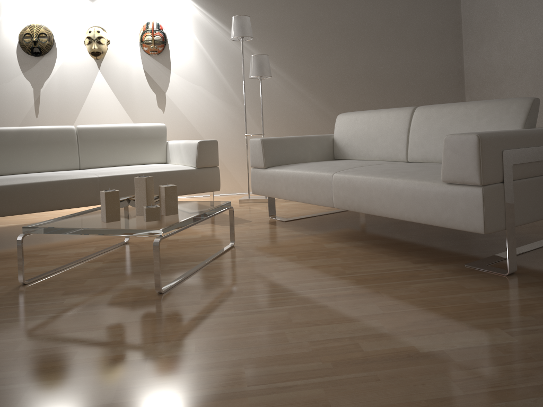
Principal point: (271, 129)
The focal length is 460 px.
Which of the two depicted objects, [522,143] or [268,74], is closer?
[522,143]

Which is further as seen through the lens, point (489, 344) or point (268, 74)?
point (268, 74)

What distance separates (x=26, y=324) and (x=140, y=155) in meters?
2.28

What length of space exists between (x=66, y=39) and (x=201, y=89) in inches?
53.9

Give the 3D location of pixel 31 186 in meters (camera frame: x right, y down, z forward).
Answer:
(-1.46, 0.35, 2.83)

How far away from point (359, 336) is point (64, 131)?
2914 millimetres

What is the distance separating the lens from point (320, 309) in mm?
1604

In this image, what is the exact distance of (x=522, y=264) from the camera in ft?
6.56

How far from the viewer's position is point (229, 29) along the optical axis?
4.70 meters

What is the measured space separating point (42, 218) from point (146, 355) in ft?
9.48

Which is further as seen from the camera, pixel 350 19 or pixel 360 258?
pixel 350 19

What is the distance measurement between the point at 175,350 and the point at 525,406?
896 mm

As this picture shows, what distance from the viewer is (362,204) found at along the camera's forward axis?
2.32 meters

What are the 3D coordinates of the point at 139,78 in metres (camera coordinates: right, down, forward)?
(-1.30, -0.50, 4.57)

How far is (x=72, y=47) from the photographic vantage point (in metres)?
4.49

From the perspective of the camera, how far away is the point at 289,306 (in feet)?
5.38

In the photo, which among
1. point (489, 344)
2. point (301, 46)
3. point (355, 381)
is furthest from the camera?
point (301, 46)

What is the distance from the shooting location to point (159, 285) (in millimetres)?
1817

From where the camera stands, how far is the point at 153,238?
2.85 metres

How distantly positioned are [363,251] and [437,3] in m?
3.59

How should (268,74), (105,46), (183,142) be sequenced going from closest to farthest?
1. (183,142)
2. (268,74)
3. (105,46)

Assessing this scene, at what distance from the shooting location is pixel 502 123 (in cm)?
237

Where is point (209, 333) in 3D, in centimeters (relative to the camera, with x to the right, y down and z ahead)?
(-19, 64, 145)
